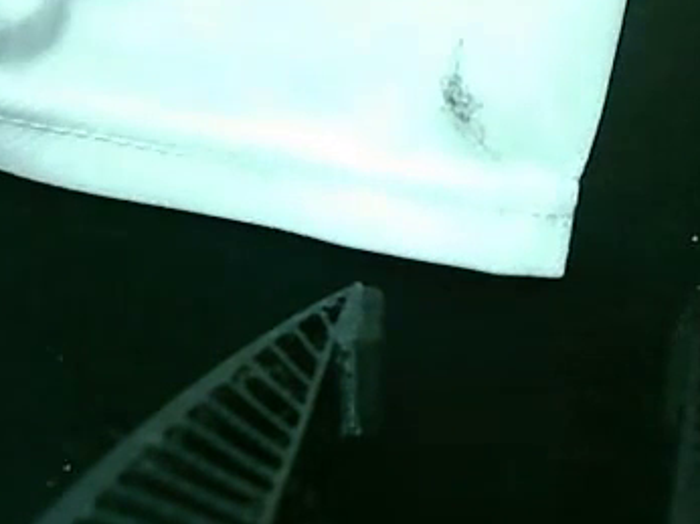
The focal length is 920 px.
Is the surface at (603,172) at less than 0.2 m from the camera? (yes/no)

Yes

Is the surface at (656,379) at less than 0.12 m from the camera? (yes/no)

No

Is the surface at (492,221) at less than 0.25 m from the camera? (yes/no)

Yes

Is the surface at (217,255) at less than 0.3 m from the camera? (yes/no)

Yes

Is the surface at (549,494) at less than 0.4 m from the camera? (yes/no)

Yes

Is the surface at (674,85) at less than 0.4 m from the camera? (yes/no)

Yes

